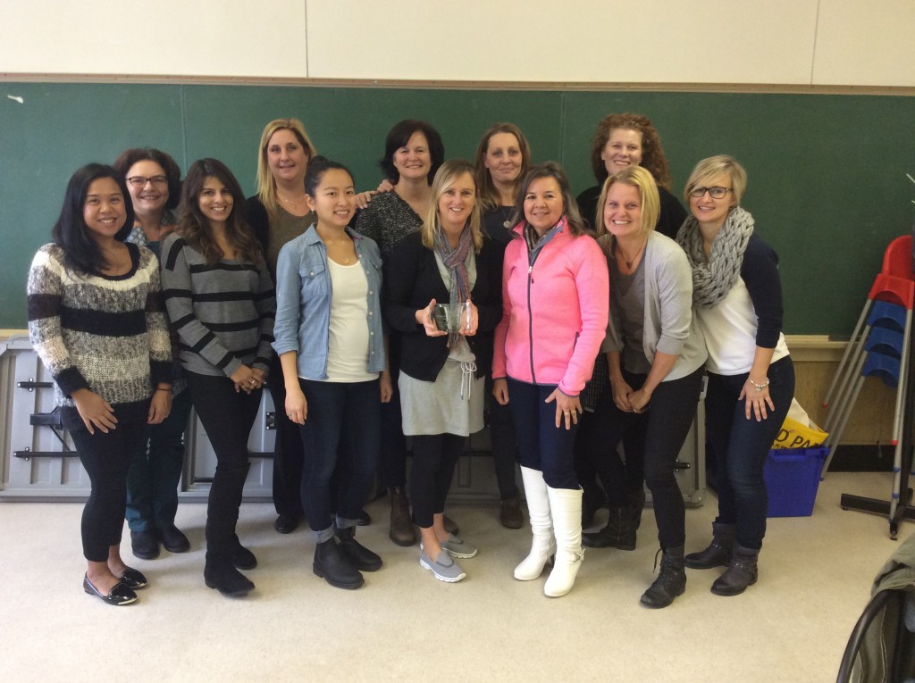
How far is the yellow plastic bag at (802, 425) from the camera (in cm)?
304.7
